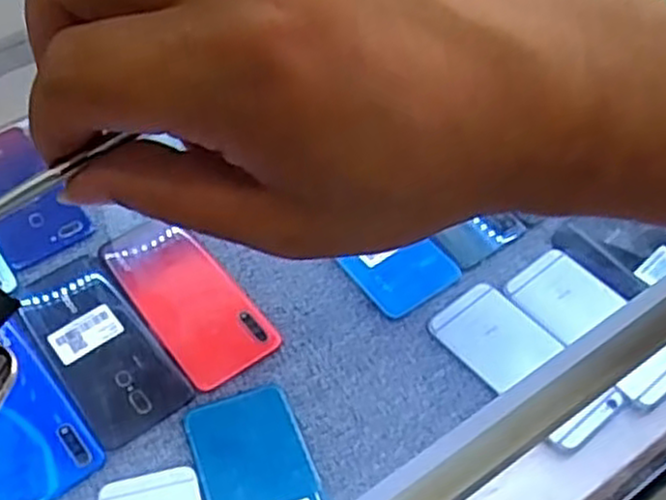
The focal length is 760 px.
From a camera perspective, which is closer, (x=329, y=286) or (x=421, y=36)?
(x=421, y=36)

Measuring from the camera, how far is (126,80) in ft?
0.54

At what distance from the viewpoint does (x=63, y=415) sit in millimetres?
511

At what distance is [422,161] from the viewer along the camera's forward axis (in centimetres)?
17.9

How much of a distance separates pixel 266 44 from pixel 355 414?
41.1cm

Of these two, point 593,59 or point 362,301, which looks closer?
point 593,59

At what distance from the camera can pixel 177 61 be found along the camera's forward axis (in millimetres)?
159

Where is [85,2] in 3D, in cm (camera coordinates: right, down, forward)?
(-5.8, -5.8, 17.6)

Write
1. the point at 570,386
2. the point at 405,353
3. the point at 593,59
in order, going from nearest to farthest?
the point at 593,59, the point at 570,386, the point at 405,353

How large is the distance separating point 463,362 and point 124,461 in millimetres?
250

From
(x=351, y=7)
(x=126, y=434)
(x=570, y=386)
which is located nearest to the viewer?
(x=351, y=7)

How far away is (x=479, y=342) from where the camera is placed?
0.56 meters

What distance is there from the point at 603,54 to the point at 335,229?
77mm

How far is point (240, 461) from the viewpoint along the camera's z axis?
1.670 ft

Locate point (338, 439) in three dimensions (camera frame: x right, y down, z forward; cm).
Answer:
(0.4, 13.1, 52.1)

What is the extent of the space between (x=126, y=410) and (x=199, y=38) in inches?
16.15

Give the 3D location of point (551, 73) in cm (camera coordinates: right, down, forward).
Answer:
(5.2, -4.2, 18.6)

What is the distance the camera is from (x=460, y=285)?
596mm

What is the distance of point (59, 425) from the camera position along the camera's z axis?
507 mm

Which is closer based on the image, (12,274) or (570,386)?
(570,386)

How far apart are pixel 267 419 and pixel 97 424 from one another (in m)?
0.12

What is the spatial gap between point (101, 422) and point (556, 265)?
36.0 cm

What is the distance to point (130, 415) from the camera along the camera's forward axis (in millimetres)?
517
